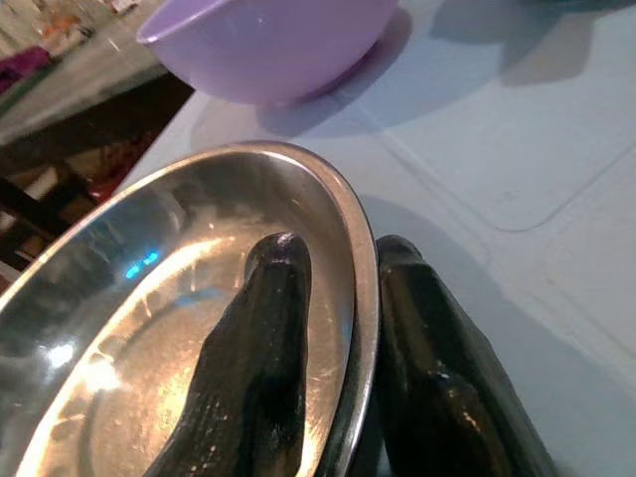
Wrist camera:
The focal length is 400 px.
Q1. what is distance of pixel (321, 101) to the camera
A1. approx. 8.0 in

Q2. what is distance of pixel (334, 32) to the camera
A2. approx. 6.4 in

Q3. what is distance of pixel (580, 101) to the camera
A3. approx. 4.8 in

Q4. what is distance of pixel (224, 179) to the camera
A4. approx. 6.2 in

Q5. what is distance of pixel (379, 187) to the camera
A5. approx. 5.6 in

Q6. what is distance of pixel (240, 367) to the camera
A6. approx. 2.4 in

